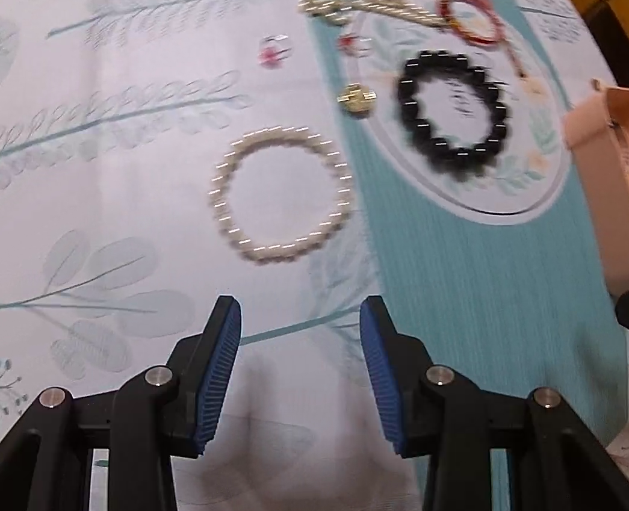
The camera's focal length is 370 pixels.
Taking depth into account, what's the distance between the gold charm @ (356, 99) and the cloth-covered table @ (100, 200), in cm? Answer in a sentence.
The gold charm @ (356, 99) and the cloth-covered table @ (100, 200) sit about 16 cm from each other.
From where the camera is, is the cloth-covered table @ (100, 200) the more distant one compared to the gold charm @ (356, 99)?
no
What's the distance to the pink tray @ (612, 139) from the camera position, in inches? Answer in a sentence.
Seen from the camera, the pink tray @ (612, 139) lies at a depth of 8 in.
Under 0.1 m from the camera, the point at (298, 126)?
no
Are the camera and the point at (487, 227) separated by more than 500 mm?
no
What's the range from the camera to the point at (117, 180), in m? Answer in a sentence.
Seen from the camera, the point at (117, 180) lies at a depth of 0.17 m.
